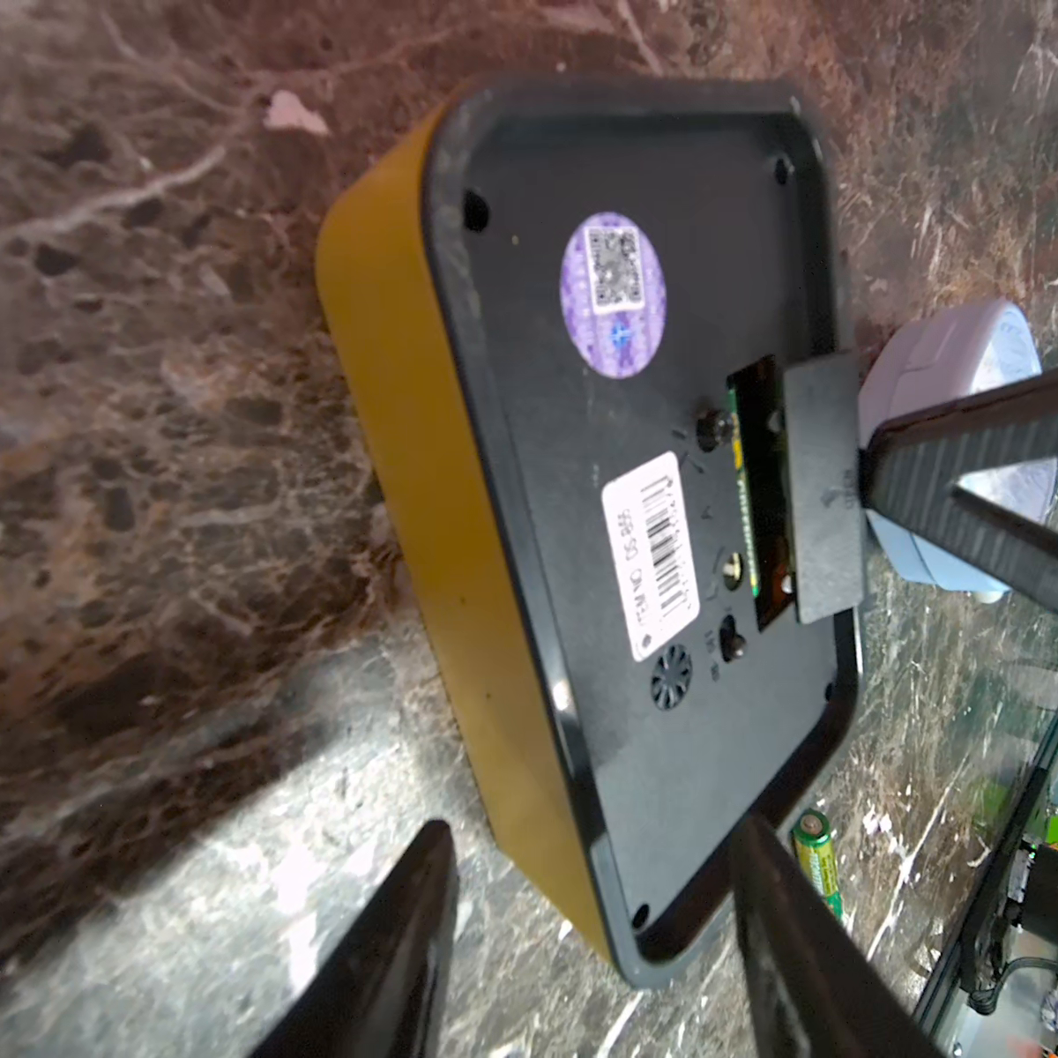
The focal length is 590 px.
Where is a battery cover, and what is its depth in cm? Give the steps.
Location: (823, 484)
Edge pixels: (820, 356), (829, 615)
Size in pixels = √((829 - 820)² + (615 - 356)²) = 259 px
True size ≈ 5.2 cm
Depth = focal length × true size / size in pixels = 590 × 5.2 / 259 = 11.8 cm
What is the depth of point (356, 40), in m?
0.098
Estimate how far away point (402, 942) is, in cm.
7.1
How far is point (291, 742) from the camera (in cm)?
10.3
